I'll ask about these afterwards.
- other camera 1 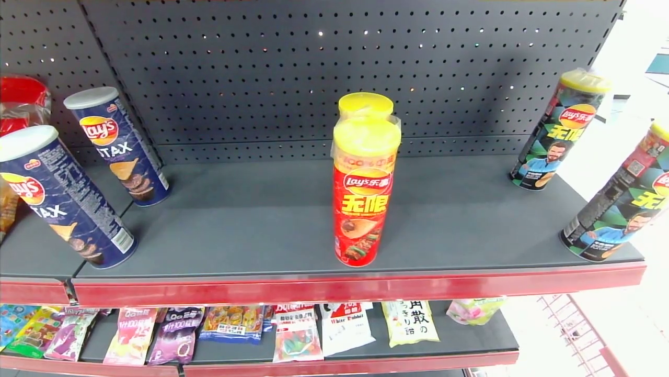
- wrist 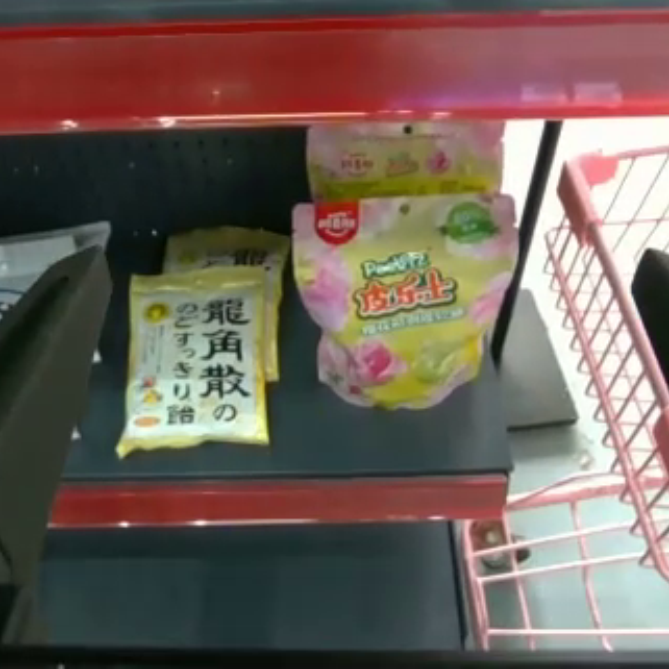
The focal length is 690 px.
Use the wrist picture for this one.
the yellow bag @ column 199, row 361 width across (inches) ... 4.8
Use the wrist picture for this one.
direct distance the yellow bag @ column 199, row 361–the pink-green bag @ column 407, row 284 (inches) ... 8.4
